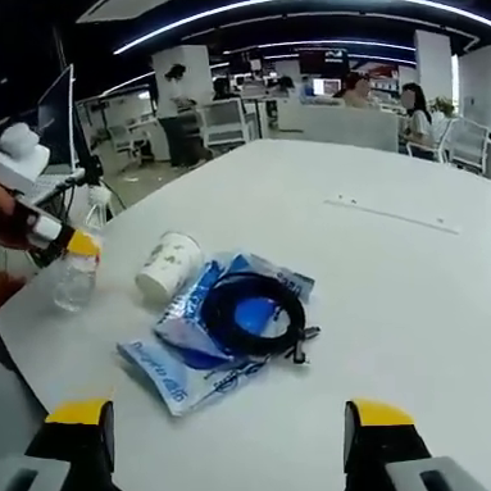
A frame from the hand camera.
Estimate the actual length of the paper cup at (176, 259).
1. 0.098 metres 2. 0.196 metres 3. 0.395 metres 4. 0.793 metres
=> 1. 0.098 metres
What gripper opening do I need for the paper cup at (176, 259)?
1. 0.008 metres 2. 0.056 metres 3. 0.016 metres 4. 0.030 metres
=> 2. 0.056 metres
